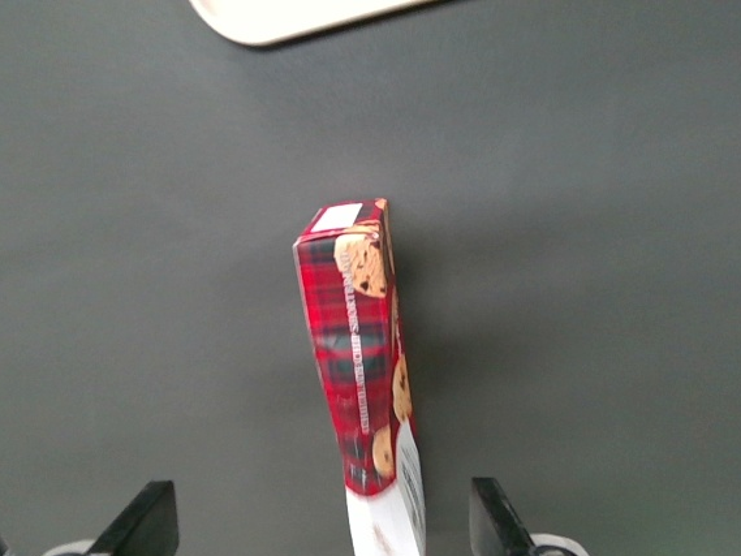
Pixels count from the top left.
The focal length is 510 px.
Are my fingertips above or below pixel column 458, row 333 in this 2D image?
below
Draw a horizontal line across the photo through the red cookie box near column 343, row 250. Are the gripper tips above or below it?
below
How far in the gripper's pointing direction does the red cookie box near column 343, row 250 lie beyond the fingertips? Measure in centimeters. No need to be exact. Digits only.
6
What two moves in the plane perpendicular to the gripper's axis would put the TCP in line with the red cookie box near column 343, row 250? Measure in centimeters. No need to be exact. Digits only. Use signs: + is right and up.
1, 7
